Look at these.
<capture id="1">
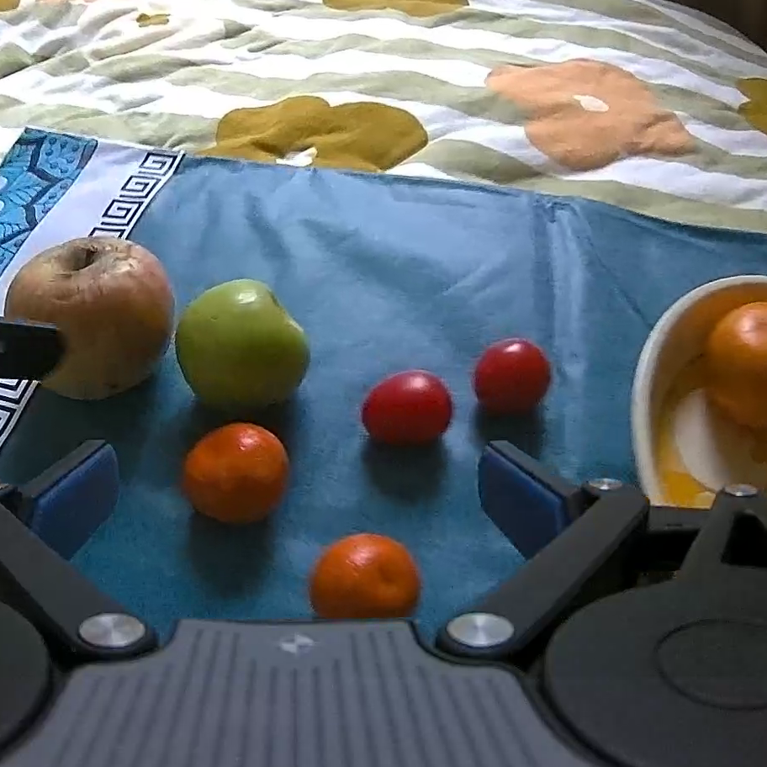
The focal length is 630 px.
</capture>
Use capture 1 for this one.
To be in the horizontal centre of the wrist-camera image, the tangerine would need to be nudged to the right.
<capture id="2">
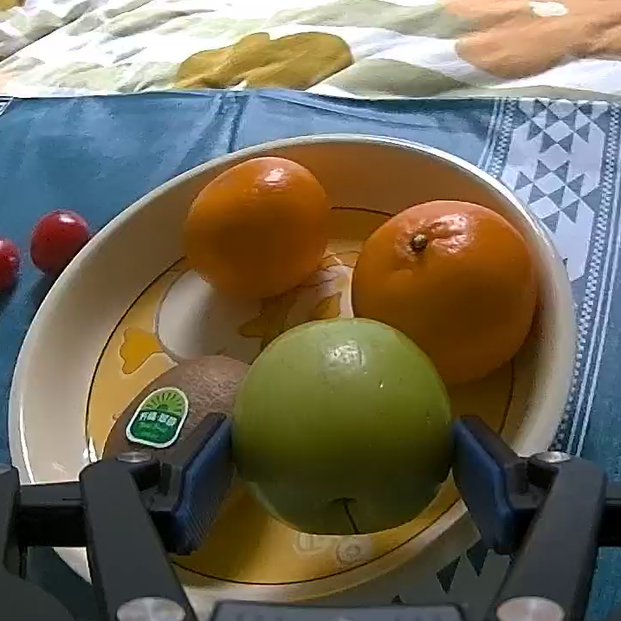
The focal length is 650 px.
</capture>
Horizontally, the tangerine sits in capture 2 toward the right.
